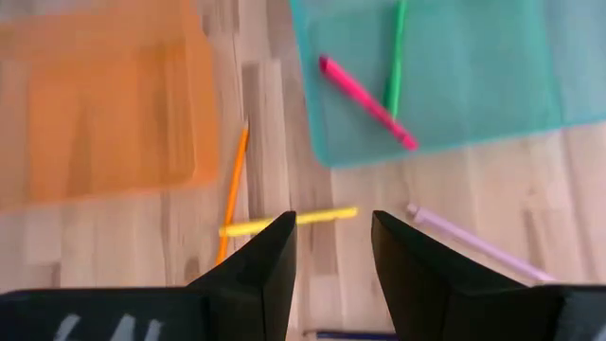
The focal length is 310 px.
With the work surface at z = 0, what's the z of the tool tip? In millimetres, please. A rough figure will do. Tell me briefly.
The tips are 204 mm up.

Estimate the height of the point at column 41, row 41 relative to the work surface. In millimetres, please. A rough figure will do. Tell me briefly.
It's 38 mm up.

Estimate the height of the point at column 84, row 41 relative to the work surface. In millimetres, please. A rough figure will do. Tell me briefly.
It's 26 mm up.

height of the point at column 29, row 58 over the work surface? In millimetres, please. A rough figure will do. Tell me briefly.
It's 19 mm up.

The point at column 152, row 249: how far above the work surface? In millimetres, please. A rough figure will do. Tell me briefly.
It's 0 mm up.

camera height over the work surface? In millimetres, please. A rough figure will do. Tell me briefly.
It's 315 mm up.

